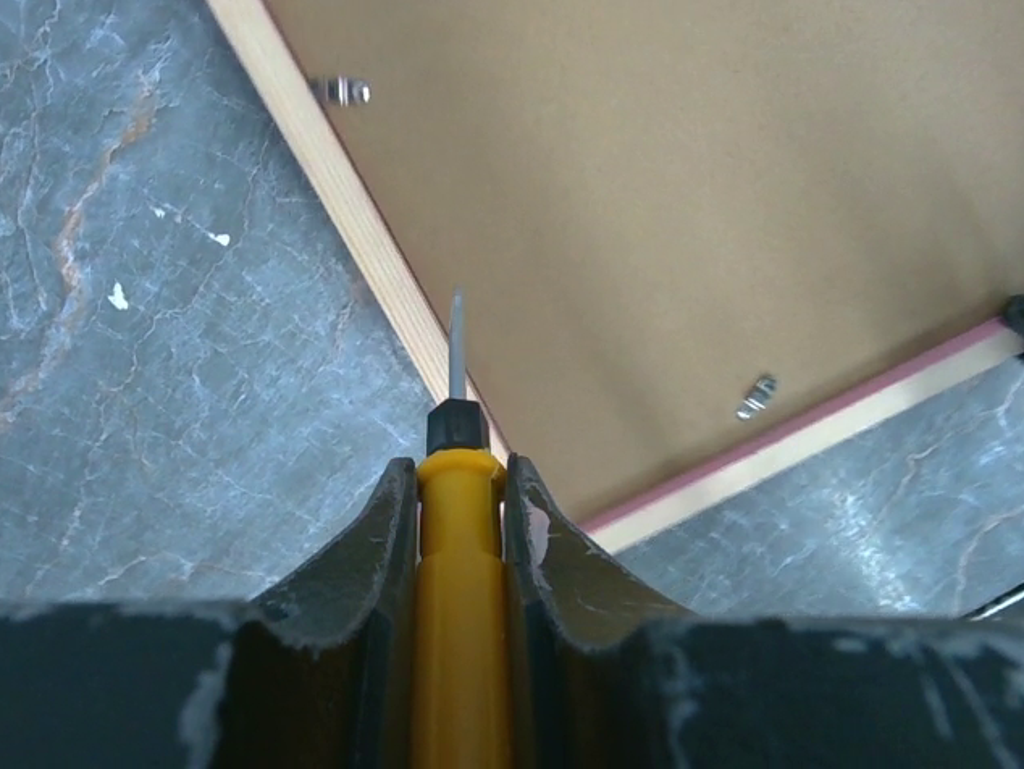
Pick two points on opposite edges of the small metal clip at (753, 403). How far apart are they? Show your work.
Physical span: about 2.3 cm
Opposite edges: (742, 419), (772, 377)
Span in the image = sqrt((772 - 742)^2 + (419 - 377)^2) = 52 px
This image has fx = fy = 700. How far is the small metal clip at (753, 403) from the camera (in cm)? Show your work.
Depth = focal length * physical span / span in the image = 700 * 2.3 / 52 = 31.0 cm
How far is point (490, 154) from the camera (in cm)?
26.5
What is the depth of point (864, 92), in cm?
27.1
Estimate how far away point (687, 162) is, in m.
0.27
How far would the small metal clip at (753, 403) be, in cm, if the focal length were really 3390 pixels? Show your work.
Depth = focal length * physical span / span in the image = 3390 * 2.3 / 52 = 149.9 cm
